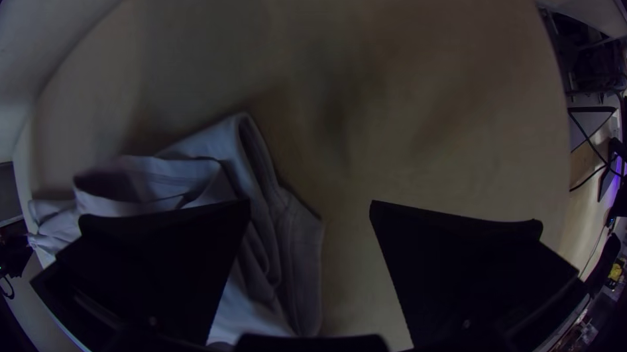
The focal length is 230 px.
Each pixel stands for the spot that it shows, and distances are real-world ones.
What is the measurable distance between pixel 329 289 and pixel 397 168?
0.330 ft

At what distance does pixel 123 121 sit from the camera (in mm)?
138

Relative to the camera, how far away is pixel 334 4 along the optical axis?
11.7 centimetres

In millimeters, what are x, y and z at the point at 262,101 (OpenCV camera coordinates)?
(-32, -45, 132)

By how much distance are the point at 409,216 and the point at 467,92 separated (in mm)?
109

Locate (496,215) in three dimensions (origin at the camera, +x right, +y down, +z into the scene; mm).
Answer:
(149, 38, 140)

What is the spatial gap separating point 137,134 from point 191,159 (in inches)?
2.82

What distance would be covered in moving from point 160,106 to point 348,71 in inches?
5.38

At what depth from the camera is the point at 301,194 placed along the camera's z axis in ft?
0.47

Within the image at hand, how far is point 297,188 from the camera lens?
5.57 inches

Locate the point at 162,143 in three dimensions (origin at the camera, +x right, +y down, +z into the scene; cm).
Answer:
(-11.2, -2.0, 14.0)

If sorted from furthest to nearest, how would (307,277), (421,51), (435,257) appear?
(307,277) → (421,51) → (435,257)

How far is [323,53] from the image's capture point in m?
0.12

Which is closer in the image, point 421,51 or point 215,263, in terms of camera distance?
point 215,263

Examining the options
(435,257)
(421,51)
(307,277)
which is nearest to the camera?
(435,257)

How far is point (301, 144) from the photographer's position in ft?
0.45

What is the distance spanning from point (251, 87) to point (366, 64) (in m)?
0.07

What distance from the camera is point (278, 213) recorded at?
0.466 feet

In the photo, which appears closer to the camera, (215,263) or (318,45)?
(215,263)

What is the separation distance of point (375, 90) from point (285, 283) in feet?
0.47

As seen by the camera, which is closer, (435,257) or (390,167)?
(435,257)

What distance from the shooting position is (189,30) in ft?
0.40

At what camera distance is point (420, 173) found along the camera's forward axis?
13.6 centimetres
